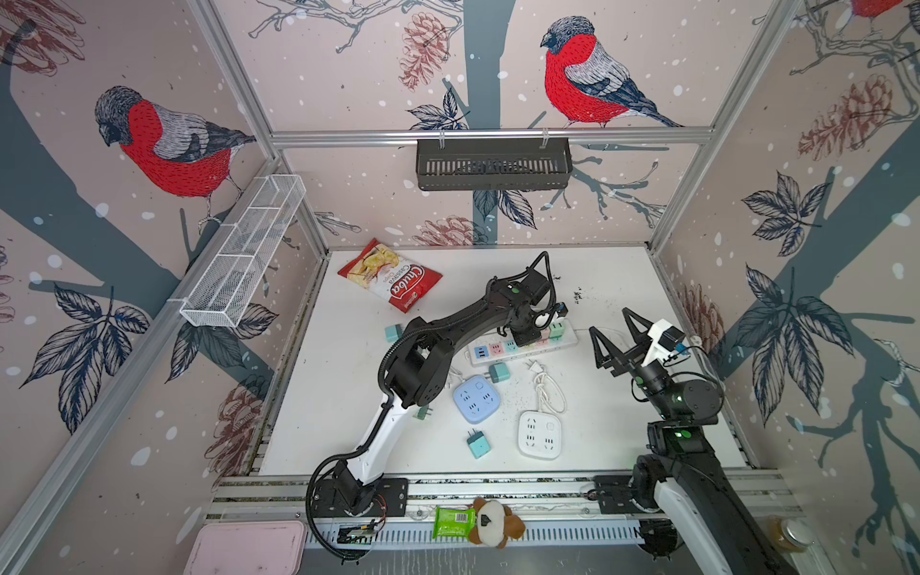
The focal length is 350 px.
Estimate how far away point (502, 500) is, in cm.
76.1
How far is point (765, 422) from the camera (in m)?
0.804
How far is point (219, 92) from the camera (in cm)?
78.9
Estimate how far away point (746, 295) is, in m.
0.825
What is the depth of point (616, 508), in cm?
73.0
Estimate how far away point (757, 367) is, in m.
0.816
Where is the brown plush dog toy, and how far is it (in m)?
(496, 523), 0.689 m
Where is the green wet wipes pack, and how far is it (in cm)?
(450, 523), 70.5 cm
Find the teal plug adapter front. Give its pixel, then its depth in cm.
(479, 446), 79.8 cm
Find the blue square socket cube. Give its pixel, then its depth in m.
(477, 399), 0.863 m
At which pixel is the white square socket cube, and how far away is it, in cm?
(540, 432), 81.0 cm
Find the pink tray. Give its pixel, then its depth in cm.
(222, 547), 67.3 cm
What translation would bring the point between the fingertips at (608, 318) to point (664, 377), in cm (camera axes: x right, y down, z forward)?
7.6, 10.0, -6.9
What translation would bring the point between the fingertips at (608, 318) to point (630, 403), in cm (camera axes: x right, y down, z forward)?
4.5, 17.0, -0.2
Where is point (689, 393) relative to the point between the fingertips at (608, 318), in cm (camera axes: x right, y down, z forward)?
7.3, 10.2, -14.7
